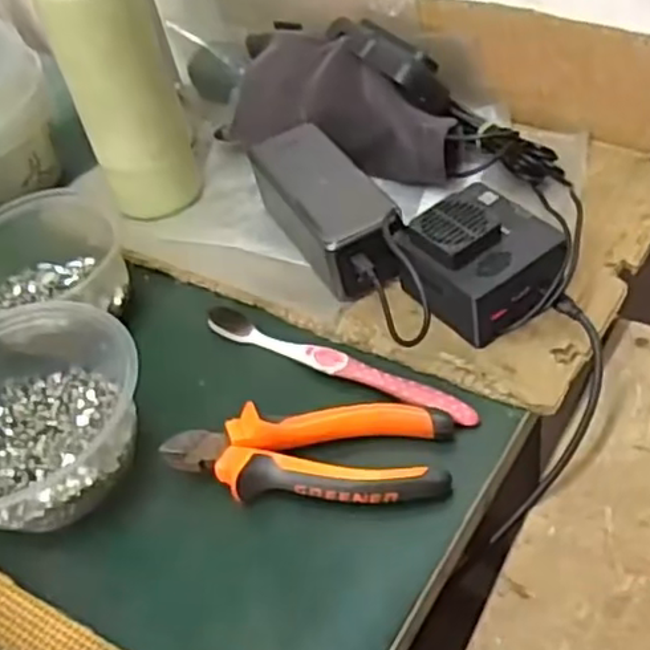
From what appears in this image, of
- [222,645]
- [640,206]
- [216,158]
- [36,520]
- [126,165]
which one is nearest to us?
[222,645]

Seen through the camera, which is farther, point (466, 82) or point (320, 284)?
point (466, 82)

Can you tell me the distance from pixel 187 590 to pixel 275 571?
4.5 centimetres

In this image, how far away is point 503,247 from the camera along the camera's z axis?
44.9cm

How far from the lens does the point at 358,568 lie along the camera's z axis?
388 millimetres

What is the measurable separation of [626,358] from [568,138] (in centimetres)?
18.8

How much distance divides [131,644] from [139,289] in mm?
250

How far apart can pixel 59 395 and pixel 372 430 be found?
191mm

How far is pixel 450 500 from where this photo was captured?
1.330ft

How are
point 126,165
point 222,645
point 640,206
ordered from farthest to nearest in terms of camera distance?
point 126,165
point 640,206
point 222,645

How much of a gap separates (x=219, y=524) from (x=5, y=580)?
11.2 centimetres

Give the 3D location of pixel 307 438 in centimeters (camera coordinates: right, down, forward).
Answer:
(-0.9, 6.1, 42.6)

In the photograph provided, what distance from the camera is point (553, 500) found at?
0.413 meters

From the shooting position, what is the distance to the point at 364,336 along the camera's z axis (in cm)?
48.1

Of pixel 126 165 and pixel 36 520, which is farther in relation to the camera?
pixel 126 165

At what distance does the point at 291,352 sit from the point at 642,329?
215 millimetres

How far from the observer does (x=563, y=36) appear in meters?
0.533

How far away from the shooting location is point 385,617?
1.199ft

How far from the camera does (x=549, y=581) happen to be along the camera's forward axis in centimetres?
38.4

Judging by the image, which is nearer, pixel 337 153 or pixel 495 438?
pixel 495 438

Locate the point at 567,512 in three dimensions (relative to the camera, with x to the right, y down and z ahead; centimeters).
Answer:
(12.7, 9.8, 40.6)

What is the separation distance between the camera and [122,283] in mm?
529

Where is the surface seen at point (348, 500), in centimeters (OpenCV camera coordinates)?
(1.2, 9.0, 40.4)
